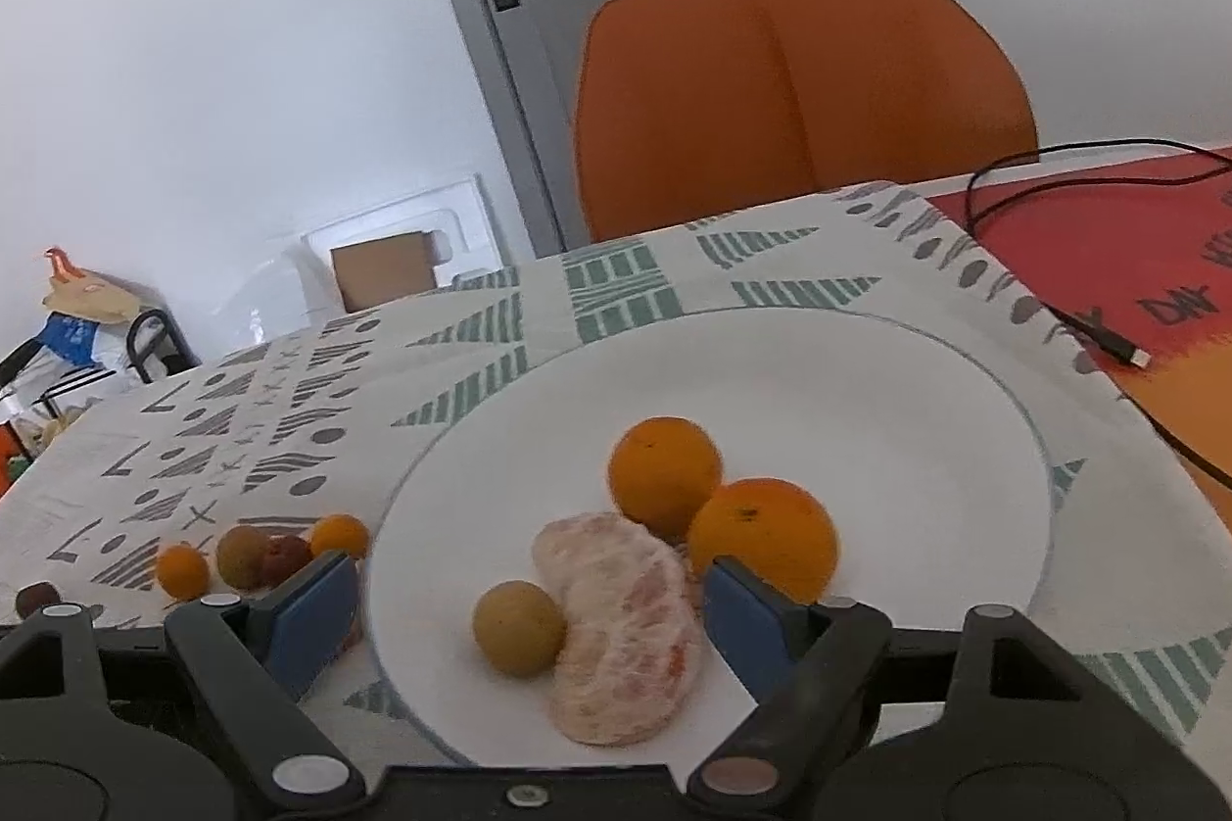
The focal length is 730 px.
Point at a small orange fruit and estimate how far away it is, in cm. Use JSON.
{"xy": [666, 465], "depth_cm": 22.5}
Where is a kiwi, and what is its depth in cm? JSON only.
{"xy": [519, 629], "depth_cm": 19.7}
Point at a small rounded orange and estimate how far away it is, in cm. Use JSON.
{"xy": [182, 571], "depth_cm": 28.6}
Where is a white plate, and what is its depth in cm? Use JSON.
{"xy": [911, 443], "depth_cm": 21.5}
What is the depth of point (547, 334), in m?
0.387
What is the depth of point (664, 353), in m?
0.283
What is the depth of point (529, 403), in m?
0.280
